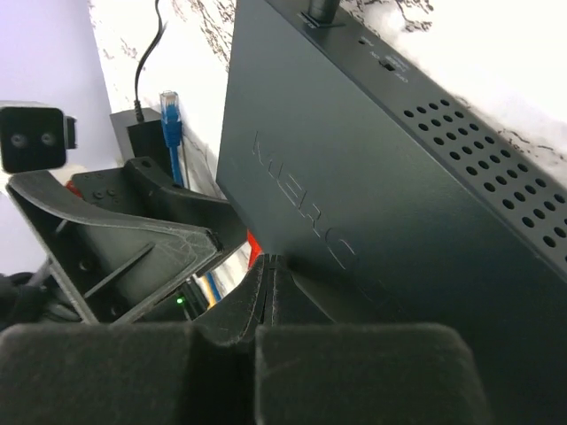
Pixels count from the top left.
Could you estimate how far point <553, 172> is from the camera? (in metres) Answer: 0.080 m
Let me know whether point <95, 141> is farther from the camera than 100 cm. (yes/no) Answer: no
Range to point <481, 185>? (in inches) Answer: 2.9 in
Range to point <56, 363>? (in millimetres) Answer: 32 mm
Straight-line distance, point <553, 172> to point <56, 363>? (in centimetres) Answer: 9.9 cm
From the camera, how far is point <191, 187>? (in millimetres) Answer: 309 mm
